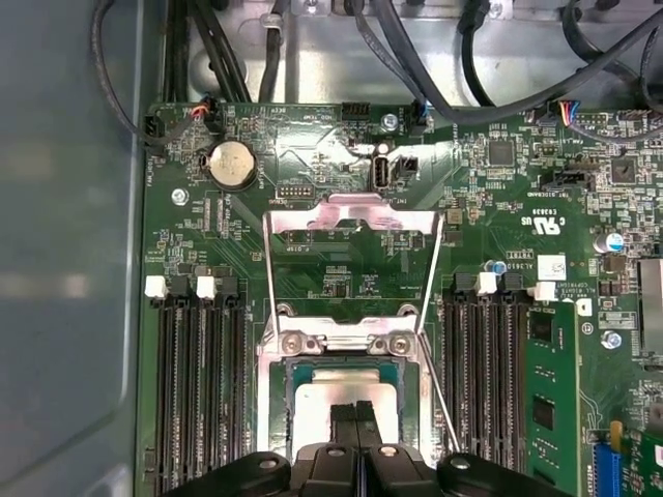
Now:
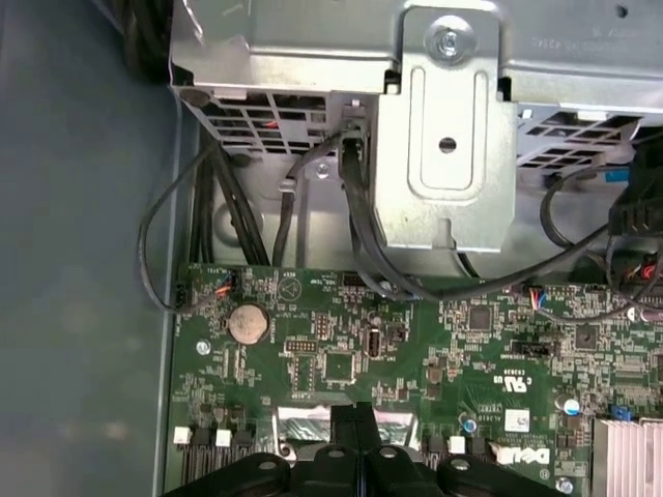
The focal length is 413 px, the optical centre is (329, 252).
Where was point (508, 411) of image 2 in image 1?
[540, 257]
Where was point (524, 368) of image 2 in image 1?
[555, 206]
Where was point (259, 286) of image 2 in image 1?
[244, 125]
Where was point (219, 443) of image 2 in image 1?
[200, 294]
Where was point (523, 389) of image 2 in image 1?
[556, 231]
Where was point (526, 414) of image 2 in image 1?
[562, 260]
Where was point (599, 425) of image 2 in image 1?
[647, 266]
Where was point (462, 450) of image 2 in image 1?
[493, 288]
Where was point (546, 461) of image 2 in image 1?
[588, 313]
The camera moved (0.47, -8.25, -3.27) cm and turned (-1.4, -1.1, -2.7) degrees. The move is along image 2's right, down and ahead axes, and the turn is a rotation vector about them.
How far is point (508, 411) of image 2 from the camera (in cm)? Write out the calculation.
Same point in image 1: (540, 257)
Lens distortion: small
With the camera's turn undone = (540, 257) rotated by (1.4, 1.1, 2.7) degrees = (550, 257)
Disparity in y = 257 - 411 = -154 px
Pixels from centre = 257 - 252 = 5 px
Depth = (focal length · move down - pixels from centre · move ahead) / disparity = (413 · (-8.25) - 5 · (-3.27)) / (-154) = (-3407.25 - (-16.35)) / (-154) = -3390.9 / (-154) = 22.0 cm
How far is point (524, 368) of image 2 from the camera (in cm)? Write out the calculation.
Same point in image 1: (555, 206)
Lens distortion: small
With the camera's turn undone = (555, 206) rotated by (1.4, 1.1, 2.7) degrees = (568, 206)
Disparity in y = 206 - 368 = -162 px
Pixels from centre = 206 - 252 = -46 px
Depth = (focal length · move down - pixels from centre · move ahead) / disparity = (413 · (-8.25) - (-46) · (-3.27)) / (-162) = (-3407.25 - 150.42) / (-162) = -3557.67 / (-162) = 22.0 cm
